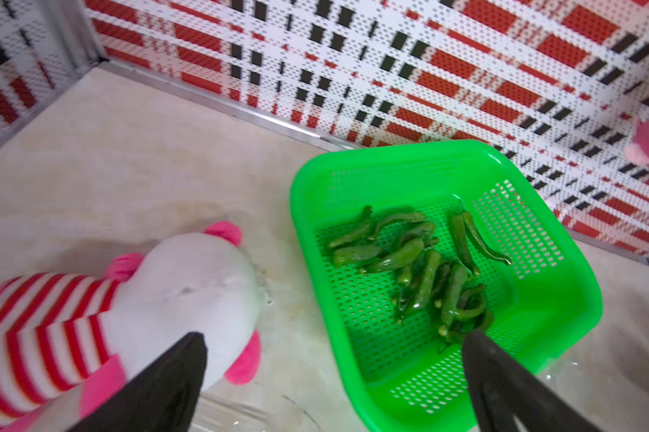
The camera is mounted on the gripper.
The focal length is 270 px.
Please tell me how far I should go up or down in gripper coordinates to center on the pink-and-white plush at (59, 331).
7.0 cm down

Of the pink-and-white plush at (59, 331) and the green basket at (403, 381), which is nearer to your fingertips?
pink-and-white plush

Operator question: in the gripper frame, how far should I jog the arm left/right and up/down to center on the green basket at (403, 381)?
7.8 cm right, 20.3 cm down

